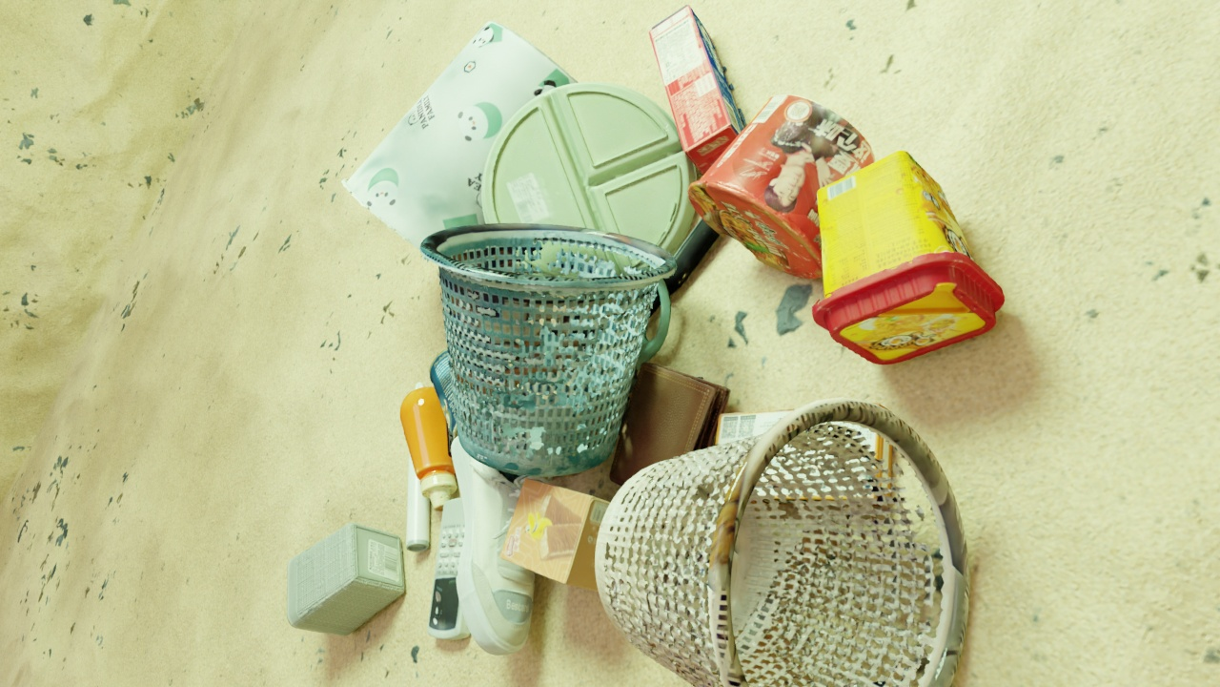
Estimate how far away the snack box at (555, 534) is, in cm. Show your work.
Endpoints: (502, 548), (595, 576)
Actual size ≈ 8.8 cm
Size in pixels = √((595 − 502)² + (576 − 548)²) = 97 px
Focal length ≈ 870 px
Depth = focal length × actual size ÷ size in pixels = 870 × 8.8 ÷ 97 = 78.9 cm
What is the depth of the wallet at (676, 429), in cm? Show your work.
Endpoints: (655, 363), (616, 483)
Actual size ≈ 11.6 cm
Size in pixels = √((655 − 616)² + (483 − 363)²) = 126 px
Depth = focal length × actual size ÷ size in pixels = 870 × 11.6 ÷ 126 = 80.1 cm
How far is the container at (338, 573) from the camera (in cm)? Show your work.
Endpoints: (287, 581), (405, 581)
Actual size ≈ 13.9 cm
Size in pixels = 405 − 287 = 118 px
Depth = focal length × actual size ÷ size in pixels = 870 × 13.9 ÷ 118 = 102.5 cm
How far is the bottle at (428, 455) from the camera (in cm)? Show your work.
Endpoints: (415, 389), (445, 502)
Actual size ≈ 13.8 cm
Size in pixels = √((445 − 415)² + (502 − 389)²) = 117 px
Depth = focal length × actual size ÷ size in pixels = 870 × 13.8 ÷ 117 = 102.6 cm
